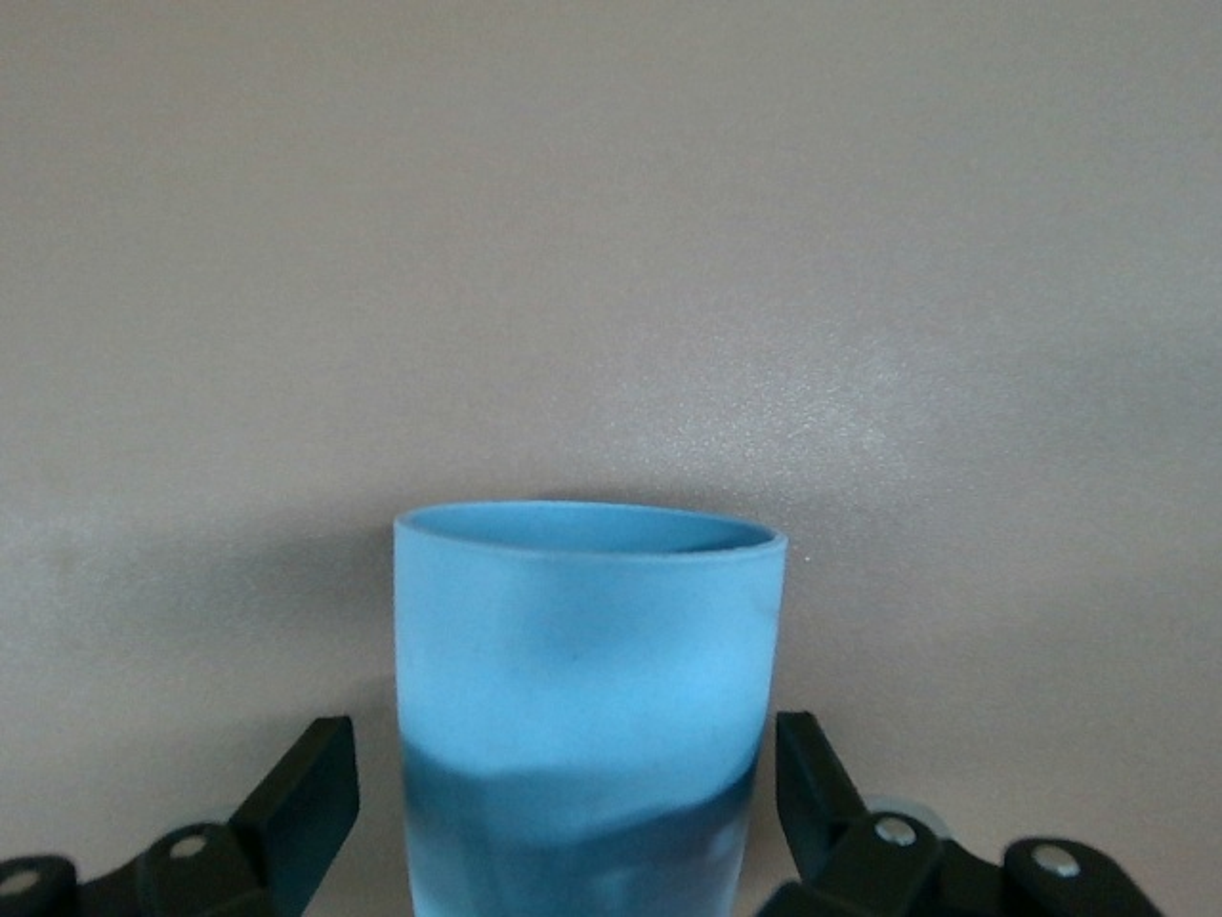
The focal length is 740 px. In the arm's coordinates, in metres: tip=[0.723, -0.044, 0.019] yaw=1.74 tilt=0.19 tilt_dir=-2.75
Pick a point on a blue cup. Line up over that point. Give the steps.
Blue cup: at (587, 644)
Where the gripper would land: (566, 730)
Error right in the picture ≈ 0.009 m
Error up in the picture ≈ 0.027 m
Picture right, in the arm's axes = (cos(yaw), sin(yaw)) = (cos(1.74), sin(1.74)) = (-0.168, 0.986)
Picture up, in the arm's axes = (-sin(yaw), cos(yaw)) = (-0.986, -0.168)
Move = error right * picture right + error up * picture up = 0.009 * (-0.168, 0.986) + 0.027 * (-0.986, -0.168) = (-0.028, 0.004) m
New position = tip + move = (0.723, -0.044) + (-0.028, 0.004) = (0.695, -0.040) m
Distance to move = sqrt((-0.028)^2 + 0.004^2) = 0.028 m
Lined up before the move (within 0.02 m)? 0.028 >= 0.02, so no
